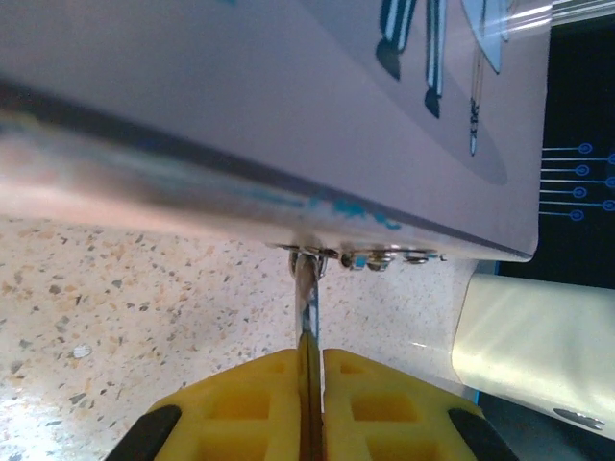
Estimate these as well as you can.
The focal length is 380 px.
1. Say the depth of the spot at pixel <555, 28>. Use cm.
67.1cm.
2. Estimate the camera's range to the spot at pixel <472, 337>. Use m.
0.406m.
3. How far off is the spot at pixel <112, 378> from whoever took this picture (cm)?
11.3cm.
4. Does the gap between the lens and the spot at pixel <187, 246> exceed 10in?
No.
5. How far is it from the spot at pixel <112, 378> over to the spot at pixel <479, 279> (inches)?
16.5in.
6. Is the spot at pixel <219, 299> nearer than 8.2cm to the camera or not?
No.
